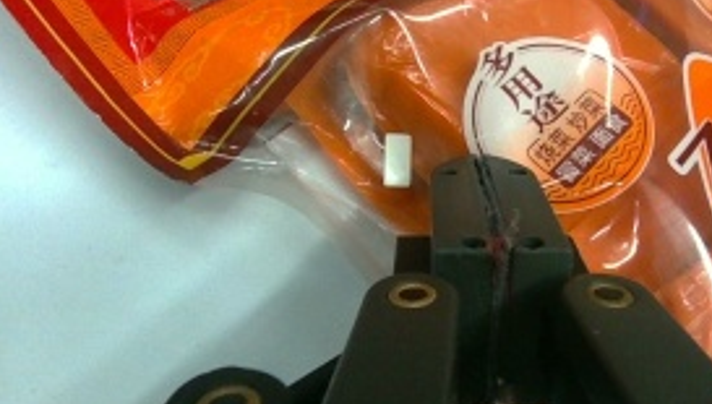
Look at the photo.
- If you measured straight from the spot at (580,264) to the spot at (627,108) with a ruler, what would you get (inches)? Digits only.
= 1.3
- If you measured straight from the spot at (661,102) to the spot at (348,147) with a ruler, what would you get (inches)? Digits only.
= 2.2
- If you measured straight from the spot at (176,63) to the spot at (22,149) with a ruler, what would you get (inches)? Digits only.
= 1.3
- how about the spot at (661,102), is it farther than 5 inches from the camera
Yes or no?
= No
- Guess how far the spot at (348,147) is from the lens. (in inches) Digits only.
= 4.0
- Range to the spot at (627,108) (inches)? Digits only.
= 3.6
